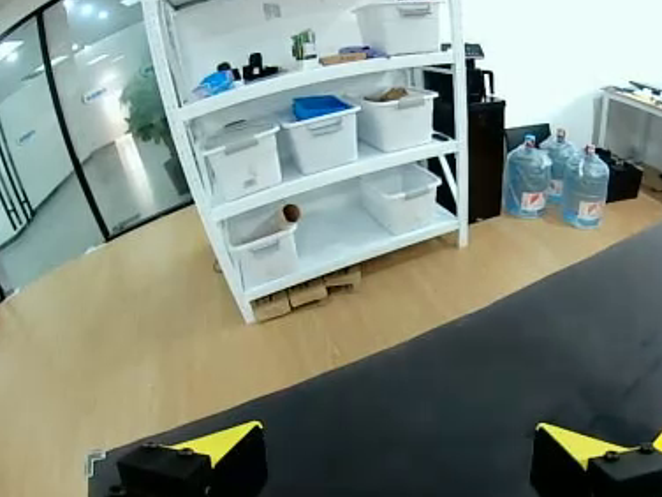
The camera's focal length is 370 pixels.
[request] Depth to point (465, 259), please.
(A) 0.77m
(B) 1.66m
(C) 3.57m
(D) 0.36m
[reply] (B)
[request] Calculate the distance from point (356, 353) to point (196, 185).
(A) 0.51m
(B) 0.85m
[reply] (B)
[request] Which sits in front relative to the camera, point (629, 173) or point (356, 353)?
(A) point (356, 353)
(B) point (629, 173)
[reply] (A)
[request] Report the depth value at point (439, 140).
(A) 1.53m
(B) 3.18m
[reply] (A)
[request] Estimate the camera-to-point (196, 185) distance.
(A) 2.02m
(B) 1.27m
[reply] (B)
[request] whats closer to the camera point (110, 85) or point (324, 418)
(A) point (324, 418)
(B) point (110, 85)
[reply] (A)
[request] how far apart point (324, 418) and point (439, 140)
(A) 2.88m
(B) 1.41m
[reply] (B)
